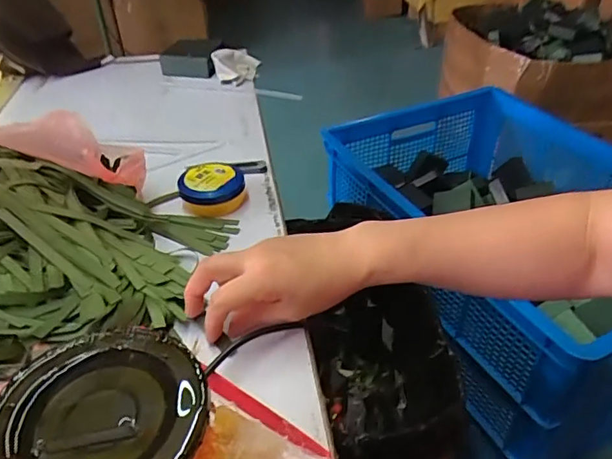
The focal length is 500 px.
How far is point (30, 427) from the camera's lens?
0.276 m

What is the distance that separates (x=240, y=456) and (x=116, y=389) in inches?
3.26

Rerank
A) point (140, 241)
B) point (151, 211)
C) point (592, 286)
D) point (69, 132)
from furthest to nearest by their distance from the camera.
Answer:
point (151, 211), point (140, 241), point (69, 132), point (592, 286)

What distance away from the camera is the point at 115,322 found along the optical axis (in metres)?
0.404

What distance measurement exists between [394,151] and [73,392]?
1.152m

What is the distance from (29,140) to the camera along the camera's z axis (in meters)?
0.429

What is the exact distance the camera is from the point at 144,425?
278mm

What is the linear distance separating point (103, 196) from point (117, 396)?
307 millimetres

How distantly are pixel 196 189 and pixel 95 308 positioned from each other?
0.166 m

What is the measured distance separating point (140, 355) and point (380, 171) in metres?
1.099

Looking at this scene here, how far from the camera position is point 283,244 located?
403 millimetres

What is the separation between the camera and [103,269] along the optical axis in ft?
1.513

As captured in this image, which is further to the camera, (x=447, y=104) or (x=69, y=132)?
(x=447, y=104)

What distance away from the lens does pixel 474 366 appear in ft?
3.026

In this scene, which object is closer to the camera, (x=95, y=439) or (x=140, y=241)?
(x=95, y=439)

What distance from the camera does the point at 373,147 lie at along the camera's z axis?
4.267ft

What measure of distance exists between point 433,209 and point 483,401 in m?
0.467

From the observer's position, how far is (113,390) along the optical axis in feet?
0.964

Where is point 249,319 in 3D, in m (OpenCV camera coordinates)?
(-0.046, 0.073, 0.406)

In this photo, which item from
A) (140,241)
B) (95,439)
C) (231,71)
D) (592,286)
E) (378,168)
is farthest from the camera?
(378,168)

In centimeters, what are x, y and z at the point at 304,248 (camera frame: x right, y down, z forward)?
(-0.1, 1.5, 38.5)

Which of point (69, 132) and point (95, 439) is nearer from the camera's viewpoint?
point (95, 439)

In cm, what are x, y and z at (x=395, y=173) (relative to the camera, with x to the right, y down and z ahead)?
(24.8, -15.6, 135.9)
